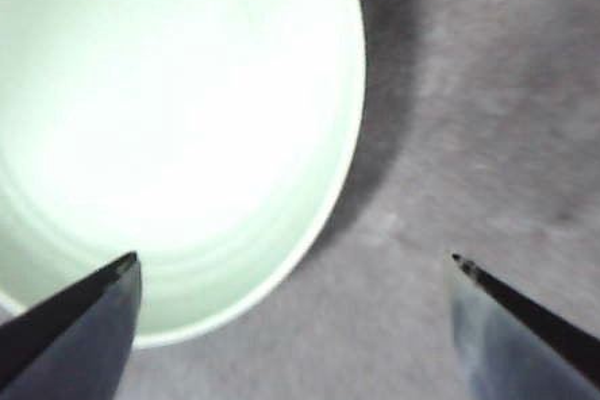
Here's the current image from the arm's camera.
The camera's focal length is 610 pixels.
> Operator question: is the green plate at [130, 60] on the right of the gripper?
No
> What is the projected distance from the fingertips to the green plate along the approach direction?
Close to 126 mm.
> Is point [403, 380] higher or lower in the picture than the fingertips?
In the picture, point [403, 380] appears lower than the fingertips.
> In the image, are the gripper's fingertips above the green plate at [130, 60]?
No.
